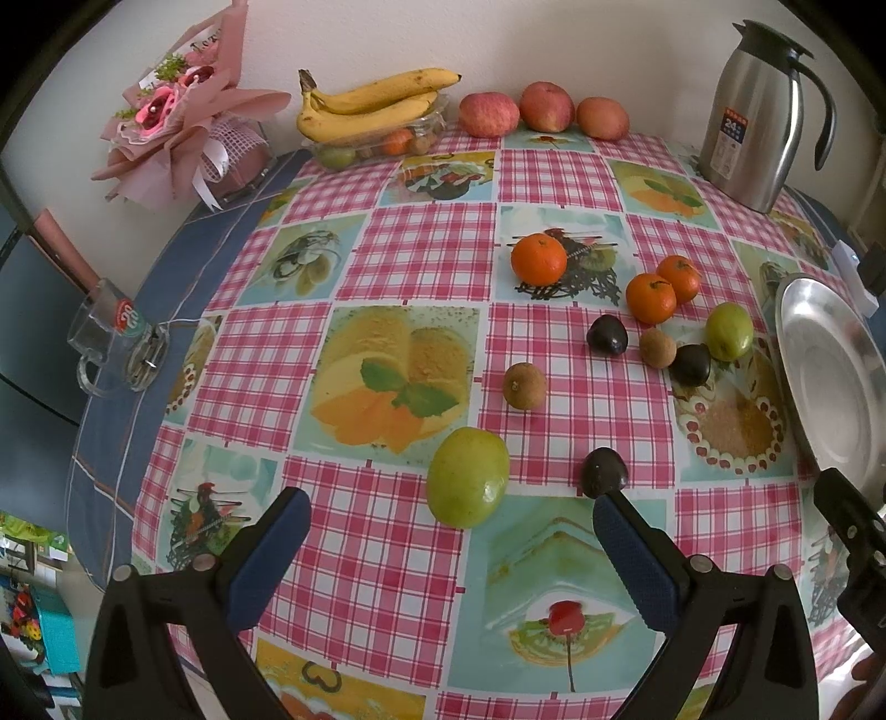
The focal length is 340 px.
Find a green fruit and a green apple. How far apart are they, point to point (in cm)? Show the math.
Green fruit: pixel (469, 471), depth ~ 15.4 cm
Green apple: pixel (727, 328), depth ~ 16.7 cm
Gap across the image ~ 19.2 cm
Depth gap = 16.7 - 15.4 = 1.3 cm
Straight-line distance = sqrt(gap across the image**2 + depth gap**2) = sqrt(19.2**2 + 1.3**2) = 19.2 cm
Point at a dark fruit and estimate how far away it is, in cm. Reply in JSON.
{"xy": [607, 336], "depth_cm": 19.0}
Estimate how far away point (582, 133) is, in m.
0.350
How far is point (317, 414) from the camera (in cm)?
21.8
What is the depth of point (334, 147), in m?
0.332
